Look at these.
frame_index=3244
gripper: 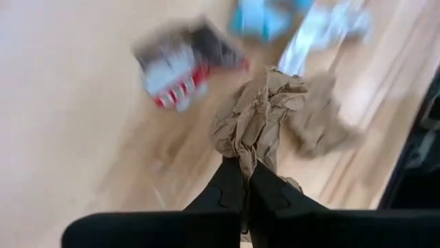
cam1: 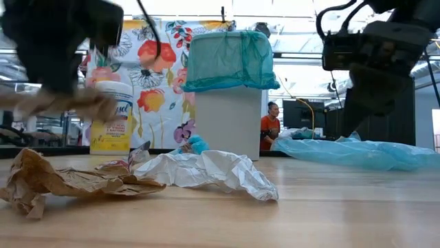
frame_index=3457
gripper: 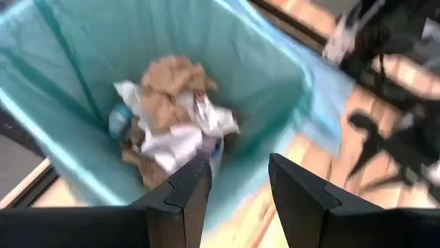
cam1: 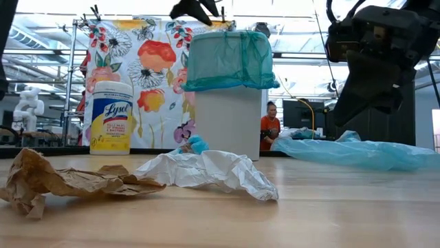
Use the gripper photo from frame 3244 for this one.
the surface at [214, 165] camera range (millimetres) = 182
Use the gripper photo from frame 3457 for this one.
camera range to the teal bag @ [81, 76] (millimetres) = 250
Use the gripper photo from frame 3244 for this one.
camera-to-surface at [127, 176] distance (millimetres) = 160
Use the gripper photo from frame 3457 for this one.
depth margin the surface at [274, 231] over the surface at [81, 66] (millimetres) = 168
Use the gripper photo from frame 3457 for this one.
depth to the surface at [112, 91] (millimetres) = 303
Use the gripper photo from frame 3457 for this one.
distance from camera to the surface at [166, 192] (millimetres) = 67
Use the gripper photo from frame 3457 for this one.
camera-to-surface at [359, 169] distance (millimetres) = 391
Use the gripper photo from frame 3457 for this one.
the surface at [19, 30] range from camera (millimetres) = 174
